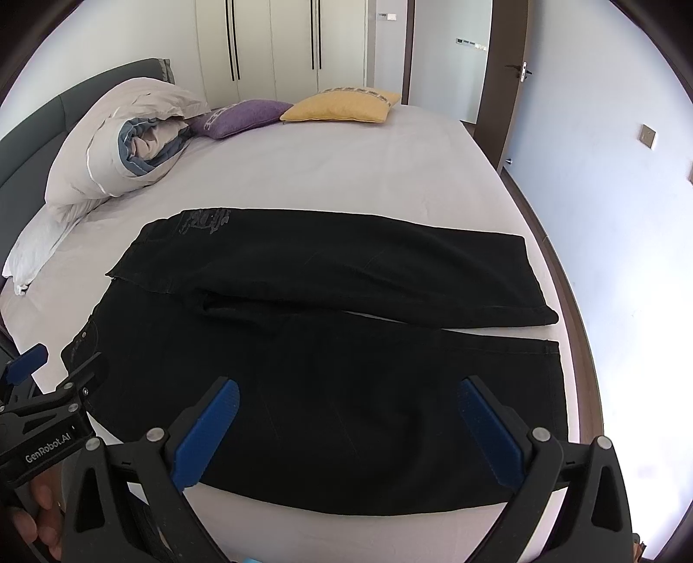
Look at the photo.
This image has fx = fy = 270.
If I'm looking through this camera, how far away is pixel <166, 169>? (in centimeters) About 66.9 centimeters.
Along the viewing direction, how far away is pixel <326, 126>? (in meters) About 0.804 meters.
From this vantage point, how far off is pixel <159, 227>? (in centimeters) About 41.1 centimeters.
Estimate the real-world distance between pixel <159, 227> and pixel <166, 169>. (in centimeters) About 46.4 centimeters.
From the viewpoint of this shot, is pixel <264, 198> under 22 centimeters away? No.
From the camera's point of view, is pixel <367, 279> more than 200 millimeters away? Yes.
